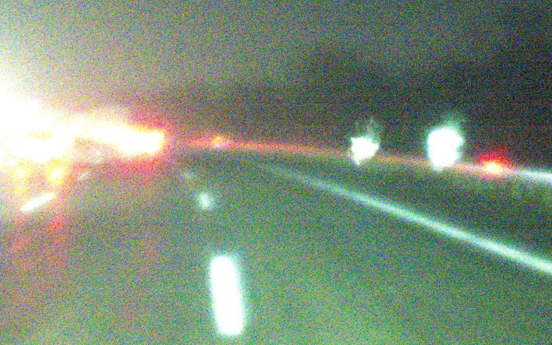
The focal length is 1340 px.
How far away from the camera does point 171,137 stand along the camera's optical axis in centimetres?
7631

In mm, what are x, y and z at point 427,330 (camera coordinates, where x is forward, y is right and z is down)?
(10453, 1185, 1228)

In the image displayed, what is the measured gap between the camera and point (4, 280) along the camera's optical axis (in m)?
14.0

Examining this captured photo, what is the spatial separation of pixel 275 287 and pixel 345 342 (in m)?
3.30

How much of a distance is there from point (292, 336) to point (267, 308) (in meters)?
1.76

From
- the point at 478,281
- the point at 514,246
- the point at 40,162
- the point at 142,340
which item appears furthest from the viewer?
the point at 40,162

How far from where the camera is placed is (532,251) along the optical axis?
17636mm

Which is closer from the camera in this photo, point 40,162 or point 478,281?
point 478,281

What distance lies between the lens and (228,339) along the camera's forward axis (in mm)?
10321

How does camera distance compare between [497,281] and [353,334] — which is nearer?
[353,334]

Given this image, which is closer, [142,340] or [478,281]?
[142,340]

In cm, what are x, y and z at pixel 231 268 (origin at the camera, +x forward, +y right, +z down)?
(1552, -52, 110)

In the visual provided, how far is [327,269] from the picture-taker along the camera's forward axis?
1550 centimetres

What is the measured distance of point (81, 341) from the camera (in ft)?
32.2

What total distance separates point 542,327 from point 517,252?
6994 mm

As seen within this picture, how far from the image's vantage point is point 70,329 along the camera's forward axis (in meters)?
10.6

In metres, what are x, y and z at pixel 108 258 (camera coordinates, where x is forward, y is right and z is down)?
(16.21, -2.03, 1.03)

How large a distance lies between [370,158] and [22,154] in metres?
14.2

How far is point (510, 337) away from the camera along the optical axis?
10185 mm

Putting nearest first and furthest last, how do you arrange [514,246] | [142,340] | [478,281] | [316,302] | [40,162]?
[142,340] → [316,302] → [478,281] → [514,246] → [40,162]

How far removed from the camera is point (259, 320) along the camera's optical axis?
1090 cm

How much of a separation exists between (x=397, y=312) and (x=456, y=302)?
2.94 ft

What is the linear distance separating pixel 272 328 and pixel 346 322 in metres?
0.83
